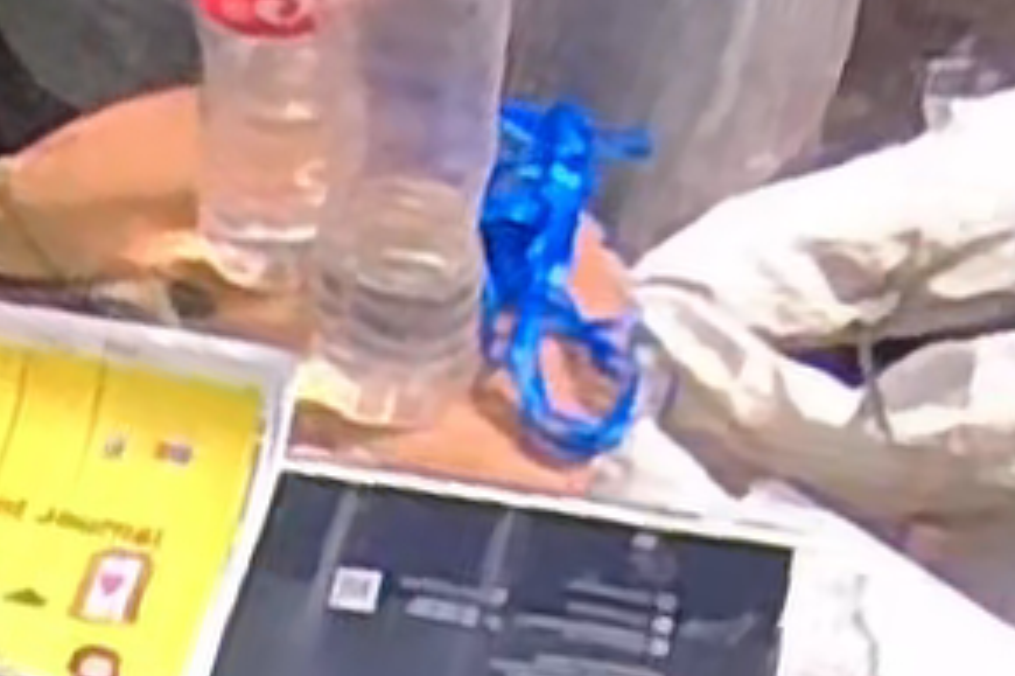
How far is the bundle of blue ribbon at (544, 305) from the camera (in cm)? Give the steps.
Opposite edges: (562, 101), (560, 460)
Real size ≈ 18.3 cm
Size in pixels = sqrt((562 - 560)^2 + (460 - 101)^2) = 359 px
Focal length ≈ 2350 px
Depth = focal length * real size / size in pixels = 2350 * 18.3 / 359 = 119.8 cm
